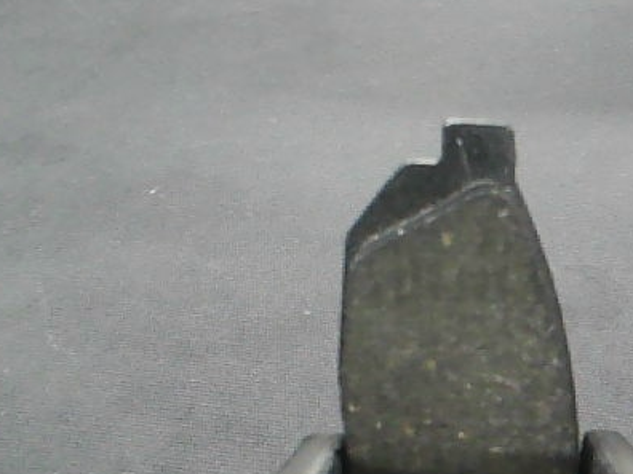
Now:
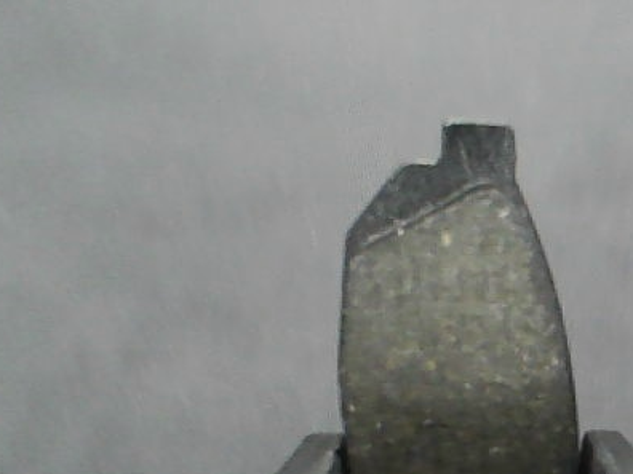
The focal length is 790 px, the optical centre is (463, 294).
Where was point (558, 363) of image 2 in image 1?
moved
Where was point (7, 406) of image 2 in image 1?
out of view
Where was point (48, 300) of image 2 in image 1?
[91, 422]
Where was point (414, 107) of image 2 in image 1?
hidden
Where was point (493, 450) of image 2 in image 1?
moved
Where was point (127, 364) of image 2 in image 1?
out of view
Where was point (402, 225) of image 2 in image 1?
moved
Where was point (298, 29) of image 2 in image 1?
[322, 177]
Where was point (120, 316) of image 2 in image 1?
[156, 437]
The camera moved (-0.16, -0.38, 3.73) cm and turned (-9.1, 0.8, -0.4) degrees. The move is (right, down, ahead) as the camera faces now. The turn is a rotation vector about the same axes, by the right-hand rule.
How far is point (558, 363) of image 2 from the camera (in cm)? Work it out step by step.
Match in image 1: it moved, so can't triangulate
Estimated depth ≈ 11.6 cm
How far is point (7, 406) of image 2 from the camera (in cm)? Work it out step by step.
Match in image 1: out of view, so can't triangulate
Estimated depth ≈ 34.0 cm
